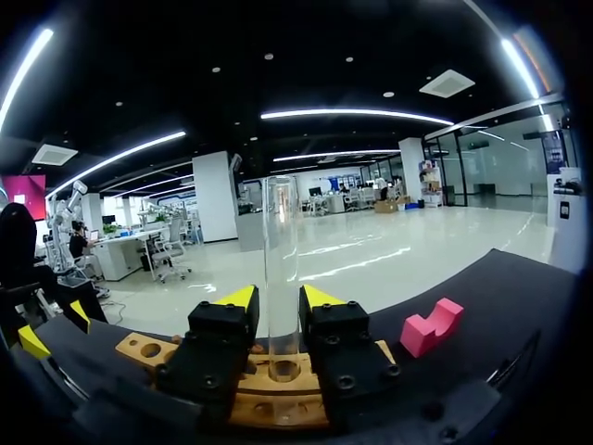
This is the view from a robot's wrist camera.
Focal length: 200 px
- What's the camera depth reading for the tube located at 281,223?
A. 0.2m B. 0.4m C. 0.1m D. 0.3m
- C.
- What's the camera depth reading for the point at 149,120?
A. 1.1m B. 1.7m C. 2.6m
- C.
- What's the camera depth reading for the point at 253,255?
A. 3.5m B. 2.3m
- A.
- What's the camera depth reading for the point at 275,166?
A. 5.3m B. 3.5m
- A.
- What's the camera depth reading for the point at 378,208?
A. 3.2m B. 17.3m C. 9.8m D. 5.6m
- D.
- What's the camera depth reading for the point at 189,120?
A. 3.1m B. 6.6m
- A.
